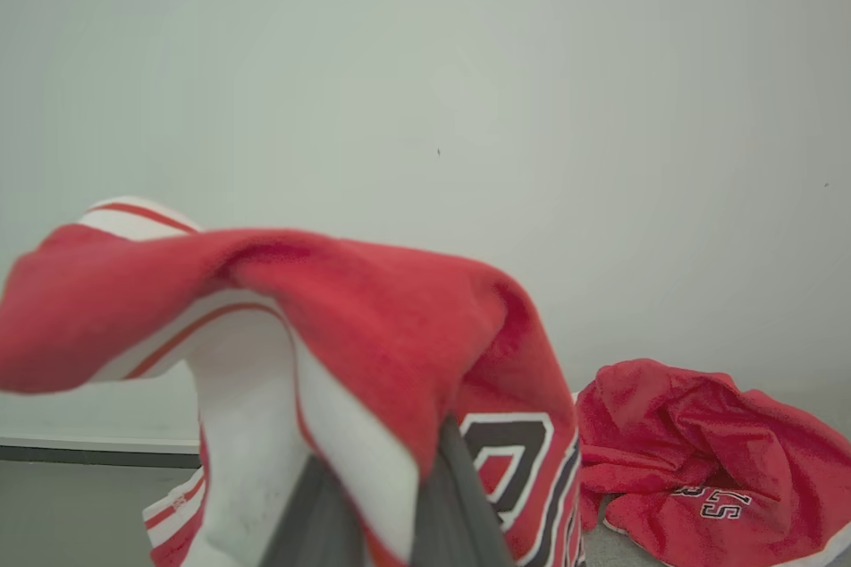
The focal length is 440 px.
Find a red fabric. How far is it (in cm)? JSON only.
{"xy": [678, 431], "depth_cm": 31.4}
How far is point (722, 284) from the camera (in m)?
0.656
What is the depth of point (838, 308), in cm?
65.9
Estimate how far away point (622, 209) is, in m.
0.621
